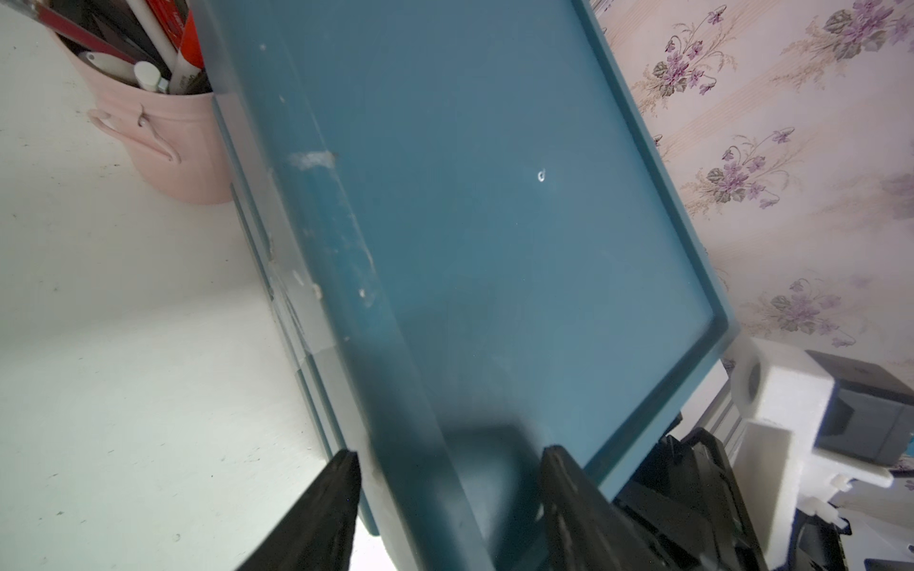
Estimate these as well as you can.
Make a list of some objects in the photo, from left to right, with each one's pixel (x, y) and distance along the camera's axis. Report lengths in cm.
white marker: [148, 76]; 15.8 cm
pink metal bucket: [174, 142]; 19.7 cm
red marker: [189, 63]; 18.6 cm

